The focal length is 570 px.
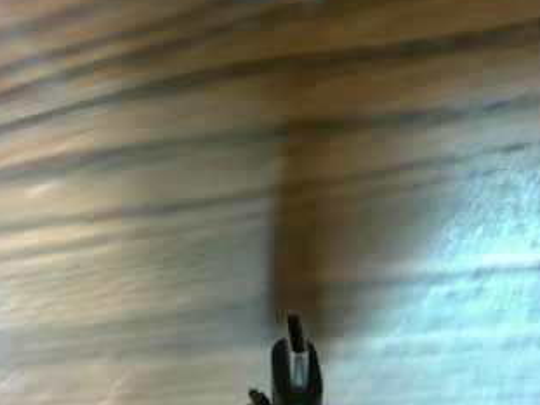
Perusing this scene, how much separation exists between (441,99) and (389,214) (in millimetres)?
20

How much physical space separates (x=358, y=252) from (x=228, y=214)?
0.073 ft

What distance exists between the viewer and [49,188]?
0.317ft

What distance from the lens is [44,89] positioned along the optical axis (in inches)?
3.43

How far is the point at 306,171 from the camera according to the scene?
86mm

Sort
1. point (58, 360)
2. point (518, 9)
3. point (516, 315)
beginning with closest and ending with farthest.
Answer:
point (518, 9) → point (516, 315) → point (58, 360)

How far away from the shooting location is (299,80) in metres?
0.08

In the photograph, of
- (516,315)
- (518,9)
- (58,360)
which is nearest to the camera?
(518,9)

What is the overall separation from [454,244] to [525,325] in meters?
0.02

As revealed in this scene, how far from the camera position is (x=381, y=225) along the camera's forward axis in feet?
0.29

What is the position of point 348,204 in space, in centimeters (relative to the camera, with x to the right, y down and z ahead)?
(1.2, 0.0, 8.7)

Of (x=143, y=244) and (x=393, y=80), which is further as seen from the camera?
(x=143, y=244)

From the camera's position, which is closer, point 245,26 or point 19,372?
point 245,26

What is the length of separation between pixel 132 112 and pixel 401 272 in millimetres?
49

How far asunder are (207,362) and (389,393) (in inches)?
1.44

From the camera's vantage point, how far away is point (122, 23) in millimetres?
79

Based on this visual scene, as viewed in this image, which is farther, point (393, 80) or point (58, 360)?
point (58, 360)

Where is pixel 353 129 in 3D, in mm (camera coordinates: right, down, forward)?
(12, -10, 81)

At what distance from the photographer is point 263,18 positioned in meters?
0.07

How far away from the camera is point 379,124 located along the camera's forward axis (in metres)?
0.08

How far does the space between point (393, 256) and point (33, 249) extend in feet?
0.21

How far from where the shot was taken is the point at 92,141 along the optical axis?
3.55 inches

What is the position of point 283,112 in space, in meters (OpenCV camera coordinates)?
(0.002, -0.013, 0.082)
